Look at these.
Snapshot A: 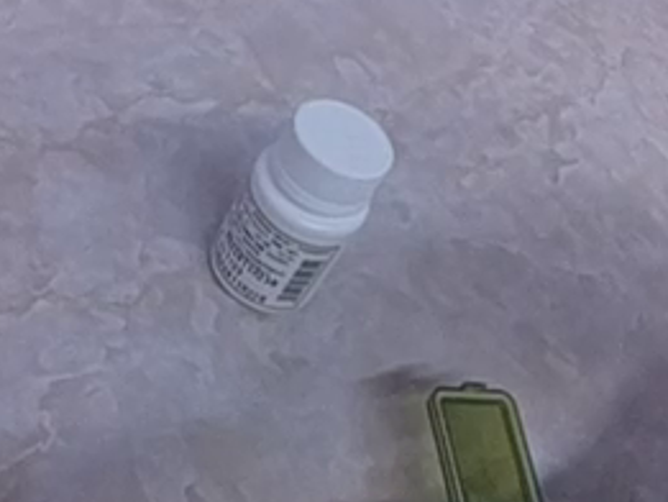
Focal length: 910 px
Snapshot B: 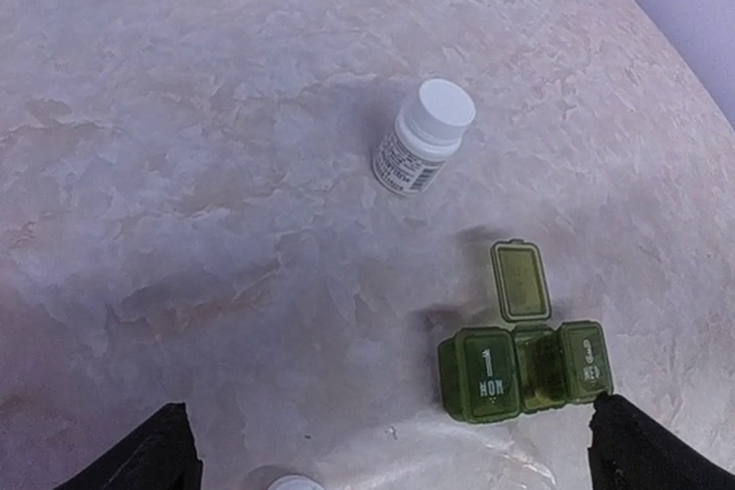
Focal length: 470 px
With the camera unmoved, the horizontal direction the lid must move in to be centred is left.
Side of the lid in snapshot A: right.
